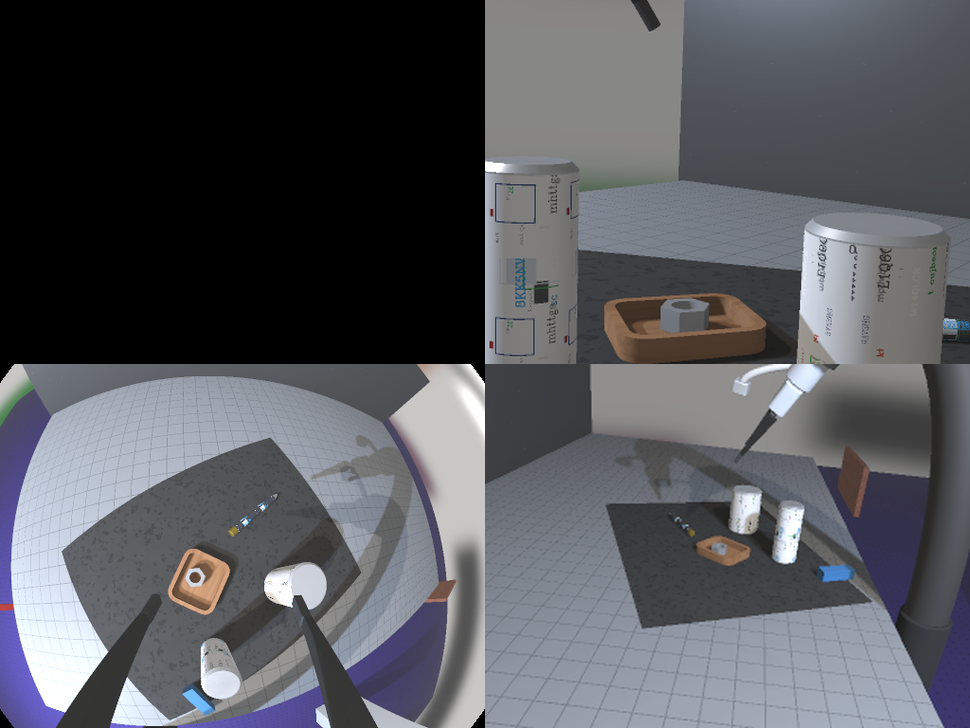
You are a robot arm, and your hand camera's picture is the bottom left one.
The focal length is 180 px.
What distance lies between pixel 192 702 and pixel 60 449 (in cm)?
75.2

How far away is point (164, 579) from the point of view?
12.39 inches

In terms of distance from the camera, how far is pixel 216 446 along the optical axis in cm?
39.6

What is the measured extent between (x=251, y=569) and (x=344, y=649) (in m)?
0.33

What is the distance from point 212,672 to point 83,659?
32.9 cm

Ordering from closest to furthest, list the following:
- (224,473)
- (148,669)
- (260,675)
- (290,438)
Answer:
(148,669)
(260,675)
(224,473)
(290,438)

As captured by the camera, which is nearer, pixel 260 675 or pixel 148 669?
pixel 148 669

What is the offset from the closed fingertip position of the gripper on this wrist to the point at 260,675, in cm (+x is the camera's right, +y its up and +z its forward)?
(4.8, -23.6, 20.1)

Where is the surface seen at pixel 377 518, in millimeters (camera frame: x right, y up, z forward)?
(446, 89, 481)

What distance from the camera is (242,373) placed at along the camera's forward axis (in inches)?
18.71

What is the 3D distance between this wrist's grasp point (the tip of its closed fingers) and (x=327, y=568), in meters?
0.35

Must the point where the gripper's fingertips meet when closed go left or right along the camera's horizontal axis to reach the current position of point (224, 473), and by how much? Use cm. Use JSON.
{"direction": "left", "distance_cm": 3.0}

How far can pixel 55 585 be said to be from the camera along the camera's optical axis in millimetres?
247

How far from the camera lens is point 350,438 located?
546 mm

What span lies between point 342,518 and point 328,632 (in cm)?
29.6

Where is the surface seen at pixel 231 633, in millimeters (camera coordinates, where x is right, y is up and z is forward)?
(-21, -169, 322)

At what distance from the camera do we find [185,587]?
12.51 inches

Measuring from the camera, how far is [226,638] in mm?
318

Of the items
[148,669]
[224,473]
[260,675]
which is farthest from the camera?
[224,473]

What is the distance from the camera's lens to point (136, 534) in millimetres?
318

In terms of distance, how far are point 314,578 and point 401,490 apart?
0.75m

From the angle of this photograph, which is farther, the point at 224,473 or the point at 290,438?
the point at 290,438

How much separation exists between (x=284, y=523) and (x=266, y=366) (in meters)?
0.63

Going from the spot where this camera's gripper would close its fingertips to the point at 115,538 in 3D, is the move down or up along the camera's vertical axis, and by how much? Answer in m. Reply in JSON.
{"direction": "up", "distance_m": 0.052}

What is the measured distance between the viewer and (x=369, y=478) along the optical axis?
0.52 metres

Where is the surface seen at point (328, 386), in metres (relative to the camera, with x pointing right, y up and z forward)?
(0.390, 0.725, 0.532)

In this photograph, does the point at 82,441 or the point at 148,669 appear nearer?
the point at 148,669
